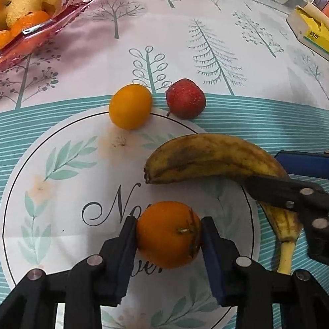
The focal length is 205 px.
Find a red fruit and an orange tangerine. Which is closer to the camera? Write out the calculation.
Red fruit: pixel (185, 103), depth ≈ 14.6 cm
Orange tangerine: pixel (168, 234), depth ≈ 9.9 cm
Depths: 9.9 < 14.6
Answer: orange tangerine
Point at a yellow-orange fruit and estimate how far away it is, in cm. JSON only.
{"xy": [131, 106], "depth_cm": 13.5}
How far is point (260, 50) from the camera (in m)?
0.235
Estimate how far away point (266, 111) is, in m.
0.193
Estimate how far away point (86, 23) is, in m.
0.194
